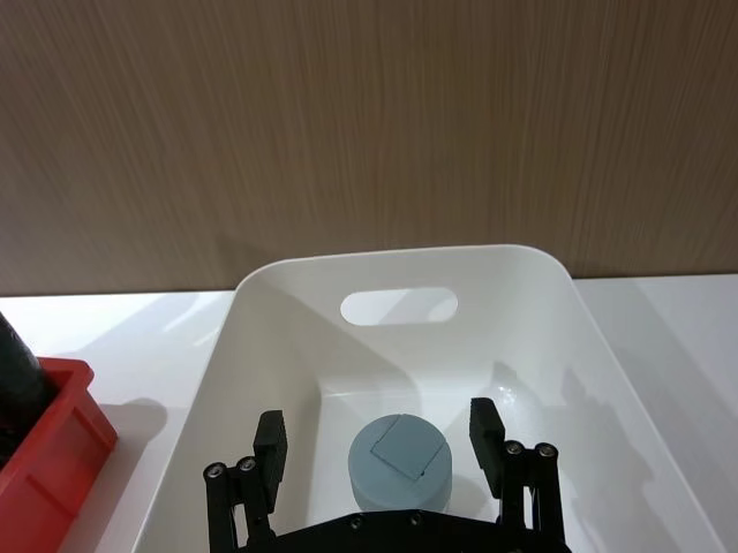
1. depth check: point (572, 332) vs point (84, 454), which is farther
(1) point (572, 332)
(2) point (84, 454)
(2) point (84, 454)
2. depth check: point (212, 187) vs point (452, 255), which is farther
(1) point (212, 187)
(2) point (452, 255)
(1) point (212, 187)
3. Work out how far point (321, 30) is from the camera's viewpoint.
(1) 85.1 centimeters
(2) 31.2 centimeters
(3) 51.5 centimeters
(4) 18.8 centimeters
(2) 31.2 centimeters
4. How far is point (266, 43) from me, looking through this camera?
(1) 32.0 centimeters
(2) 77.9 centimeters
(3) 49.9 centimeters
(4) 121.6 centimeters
(1) 32.0 centimeters
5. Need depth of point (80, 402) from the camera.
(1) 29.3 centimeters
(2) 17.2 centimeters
(1) 29.3 centimeters
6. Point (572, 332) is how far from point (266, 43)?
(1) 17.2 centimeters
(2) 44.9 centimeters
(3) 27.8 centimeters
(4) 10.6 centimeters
(3) 27.8 centimeters
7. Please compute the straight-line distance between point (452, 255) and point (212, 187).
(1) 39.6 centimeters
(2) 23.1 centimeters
(2) 23.1 centimeters
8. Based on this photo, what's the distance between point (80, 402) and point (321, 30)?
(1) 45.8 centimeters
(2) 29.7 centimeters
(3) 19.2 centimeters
(2) 29.7 centimeters
